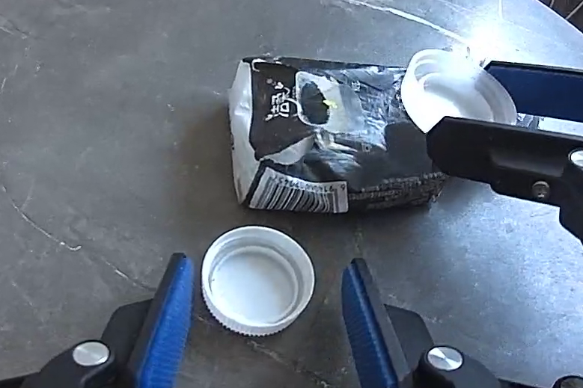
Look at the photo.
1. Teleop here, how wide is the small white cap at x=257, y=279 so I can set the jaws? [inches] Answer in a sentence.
Width-wise, the small white cap at x=257, y=279 comes in at 1.3 inches.
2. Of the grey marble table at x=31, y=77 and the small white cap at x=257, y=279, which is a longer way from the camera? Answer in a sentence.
Of the grey marble table at x=31, y=77 and the small white cap at x=257, y=279, the one sitting further away is the grey marble table.
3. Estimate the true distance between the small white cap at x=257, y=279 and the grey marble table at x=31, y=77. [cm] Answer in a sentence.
The small white cap at x=257, y=279 and the grey marble table at x=31, y=77 are 12.7 centimetres apart.
